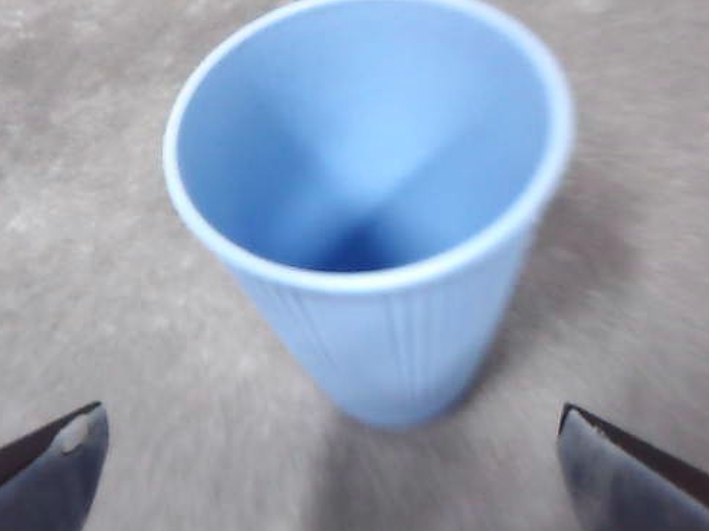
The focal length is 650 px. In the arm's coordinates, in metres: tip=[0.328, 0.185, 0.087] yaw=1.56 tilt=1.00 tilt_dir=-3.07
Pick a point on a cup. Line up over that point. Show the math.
Cup: at (368, 146)
Spot straight below the gripper: (361, 524)
Offset right in the image ≈ 0.009 m
Offset up in the image ≈ 0.086 m
Image right, in the arm's axes = (cos(yaw), sin(yaw)) = (cos(1.56), sin(1.56)) = (0.011, 1.000)
Image up, in the arm's axes = (-sin(yaw), cos(yaw)) = (-1.000, 0.011)
Move = offset right * image right + offset up * image up = 0.009 * (0.011, 1.000) + 0.086 * (-1.000, 0.011) = (-0.086, 0.010) m
New position = tip + move = (0.328, 0.185) + (-0.086, 0.010) = (0.242, 0.195) m
Distance to move = sqrt((-0.086)^2 + 0.010^2) = 0.087 m
Lined up before the move (within 0.02 m)? 0.087 >= 0.02, so no
